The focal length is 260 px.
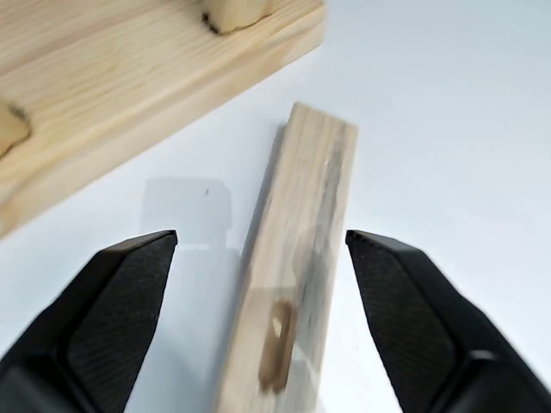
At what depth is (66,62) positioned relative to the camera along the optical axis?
0.483 ft

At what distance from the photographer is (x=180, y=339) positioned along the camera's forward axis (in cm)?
12.0

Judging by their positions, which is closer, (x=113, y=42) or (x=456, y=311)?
(x=456, y=311)

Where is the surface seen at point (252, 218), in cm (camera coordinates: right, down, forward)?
(-0.8, -0.2, 14.8)

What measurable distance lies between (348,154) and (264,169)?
0.163 ft

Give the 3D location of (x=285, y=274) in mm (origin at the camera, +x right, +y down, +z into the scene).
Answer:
(8, 24, 118)

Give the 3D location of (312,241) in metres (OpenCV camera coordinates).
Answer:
(0.022, 0.010, 0.126)

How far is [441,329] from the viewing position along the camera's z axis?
5.5 centimetres

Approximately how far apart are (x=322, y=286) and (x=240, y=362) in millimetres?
47

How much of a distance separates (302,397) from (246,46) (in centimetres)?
19.3

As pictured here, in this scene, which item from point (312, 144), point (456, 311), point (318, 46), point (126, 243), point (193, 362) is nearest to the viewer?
point (456, 311)

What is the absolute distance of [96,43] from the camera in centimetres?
15.5

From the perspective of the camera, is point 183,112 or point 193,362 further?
point 183,112

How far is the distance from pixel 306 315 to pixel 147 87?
0.145 m

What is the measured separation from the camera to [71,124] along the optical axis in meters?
0.130

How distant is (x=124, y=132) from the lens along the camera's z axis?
0.463 feet

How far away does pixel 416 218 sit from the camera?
16.1cm

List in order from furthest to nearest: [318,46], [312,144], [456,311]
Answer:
[318,46], [312,144], [456,311]

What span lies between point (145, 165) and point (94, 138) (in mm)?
28

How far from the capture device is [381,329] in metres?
0.076

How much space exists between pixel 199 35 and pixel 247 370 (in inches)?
7.46

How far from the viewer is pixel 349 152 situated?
15.0cm

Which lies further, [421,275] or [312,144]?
[312,144]
